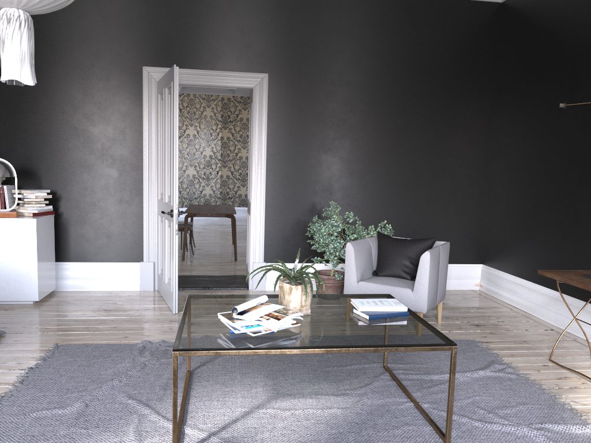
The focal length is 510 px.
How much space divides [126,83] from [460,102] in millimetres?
3926

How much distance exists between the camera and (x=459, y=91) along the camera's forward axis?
6.22m

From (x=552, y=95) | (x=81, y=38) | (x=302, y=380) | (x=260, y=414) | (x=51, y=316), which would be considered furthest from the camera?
(x=81, y=38)

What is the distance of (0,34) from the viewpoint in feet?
8.91

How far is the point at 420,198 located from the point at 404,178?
32cm

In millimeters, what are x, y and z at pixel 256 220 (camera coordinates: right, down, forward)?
(-461, -138, 6055)

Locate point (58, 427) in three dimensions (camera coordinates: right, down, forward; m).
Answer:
(-1.29, 1.07, 2.78)

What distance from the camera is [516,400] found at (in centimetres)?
330

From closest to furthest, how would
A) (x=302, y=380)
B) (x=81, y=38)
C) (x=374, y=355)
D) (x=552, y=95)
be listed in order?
1. (x=302, y=380)
2. (x=374, y=355)
3. (x=552, y=95)
4. (x=81, y=38)

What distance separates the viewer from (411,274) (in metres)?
4.68

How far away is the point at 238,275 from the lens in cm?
680

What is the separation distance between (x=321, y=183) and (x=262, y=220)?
83cm

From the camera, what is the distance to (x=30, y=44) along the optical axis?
109 inches

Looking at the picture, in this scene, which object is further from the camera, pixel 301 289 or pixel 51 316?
pixel 51 316

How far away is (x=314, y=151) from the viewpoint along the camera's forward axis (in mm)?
6058

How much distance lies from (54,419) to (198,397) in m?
0.82

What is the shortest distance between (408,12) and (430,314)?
351 cm

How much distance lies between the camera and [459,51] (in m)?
6.16

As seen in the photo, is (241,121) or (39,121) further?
(241,121)

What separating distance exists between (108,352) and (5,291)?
1.94 meters

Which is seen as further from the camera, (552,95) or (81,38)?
(81,38)

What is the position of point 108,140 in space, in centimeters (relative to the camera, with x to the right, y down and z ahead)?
(-209, -102, 572)

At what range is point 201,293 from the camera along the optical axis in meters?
5.88
